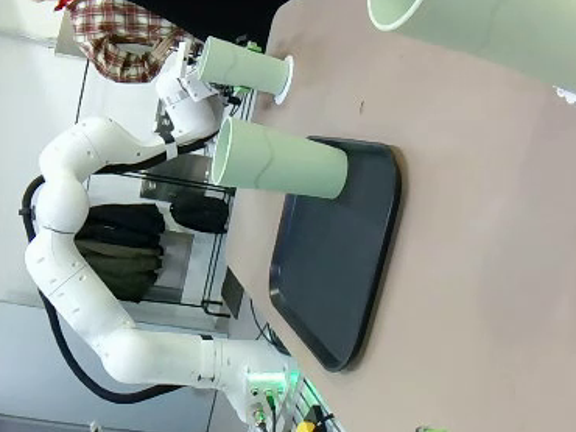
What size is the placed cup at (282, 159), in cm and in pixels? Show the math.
Physical size ≈ 16.8 cm
Endpoints: (216, 150), (347, 169)
Size in the image = sqrt((347 - 216)^2 + (169 - 150)^2) = 132 px
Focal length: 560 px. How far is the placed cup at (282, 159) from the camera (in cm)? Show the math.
Depth = focal length * physical size / size in the image = 560 * 16.8 / 132 = 71.3 cm
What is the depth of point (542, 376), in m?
0.345
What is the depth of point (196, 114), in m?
1.195
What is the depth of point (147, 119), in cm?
427.8
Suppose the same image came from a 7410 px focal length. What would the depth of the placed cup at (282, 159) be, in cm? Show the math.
Depth = focal length * physical size / size in the image = 7410 * 16.8 / 132 = 943.1 cm
